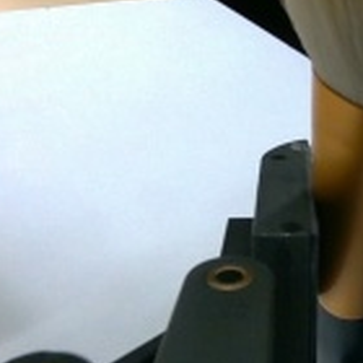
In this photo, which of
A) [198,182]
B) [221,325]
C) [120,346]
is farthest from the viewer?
[198,182]

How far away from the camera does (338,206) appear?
8.4cm

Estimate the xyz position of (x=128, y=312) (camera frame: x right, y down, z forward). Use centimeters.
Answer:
(-2.3, 6.0, 27.2)

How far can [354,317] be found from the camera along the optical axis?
94 mm

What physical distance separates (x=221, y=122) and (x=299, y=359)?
1.149 ft

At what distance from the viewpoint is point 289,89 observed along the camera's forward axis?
1.629 ft

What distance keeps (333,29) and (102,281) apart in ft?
0.758

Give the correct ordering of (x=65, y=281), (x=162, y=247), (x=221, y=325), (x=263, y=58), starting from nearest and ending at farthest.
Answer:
(x=221, y=325), (x=65, y=281), (x=162, y=247), (x=263, y=58)

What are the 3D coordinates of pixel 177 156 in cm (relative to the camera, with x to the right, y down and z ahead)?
(-0.1, -1.6, 37.8)

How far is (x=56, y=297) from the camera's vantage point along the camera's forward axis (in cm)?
27.2

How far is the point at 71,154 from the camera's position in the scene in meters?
0.355

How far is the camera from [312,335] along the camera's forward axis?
0.267 ft

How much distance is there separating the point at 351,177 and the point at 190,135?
0.322 meters

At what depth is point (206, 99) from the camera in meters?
0.444

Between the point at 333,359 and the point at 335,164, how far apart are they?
41 mm

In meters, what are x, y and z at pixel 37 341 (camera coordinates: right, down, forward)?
(-0.057, 0.065, 0.253)

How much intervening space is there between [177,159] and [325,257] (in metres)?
0.286

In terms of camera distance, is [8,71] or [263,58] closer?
[8,71]

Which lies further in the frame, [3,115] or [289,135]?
[289,135]

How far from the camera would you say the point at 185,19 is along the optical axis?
1.827 feet

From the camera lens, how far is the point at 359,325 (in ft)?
0.311

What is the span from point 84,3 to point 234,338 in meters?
0.506

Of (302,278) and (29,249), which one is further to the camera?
(29,249)
